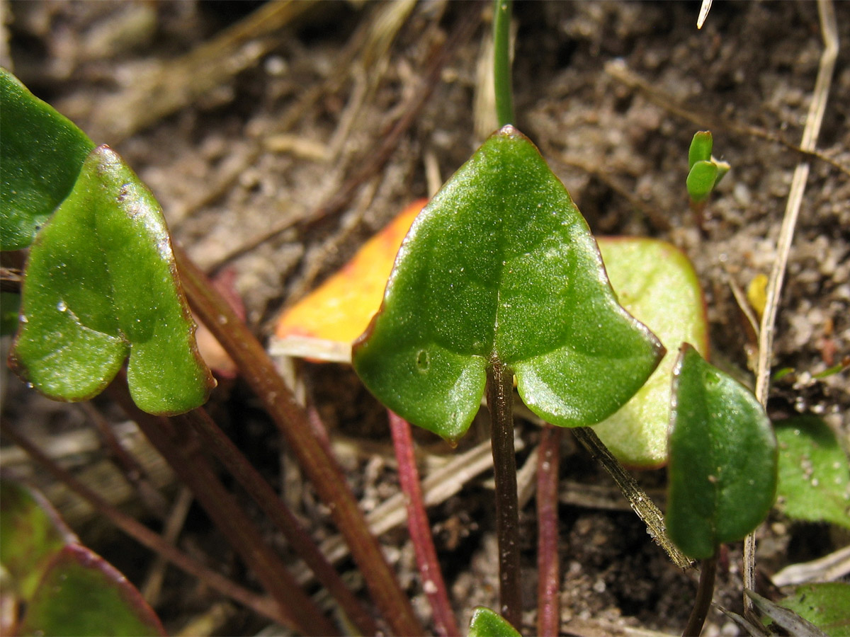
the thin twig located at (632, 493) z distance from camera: 4.2 cm
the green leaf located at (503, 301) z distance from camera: 3.9 cm
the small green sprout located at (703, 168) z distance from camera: 4.3 cm
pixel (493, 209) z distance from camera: 3.8 cm
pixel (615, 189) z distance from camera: 5.4 cm
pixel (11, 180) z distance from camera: 4.1 cm
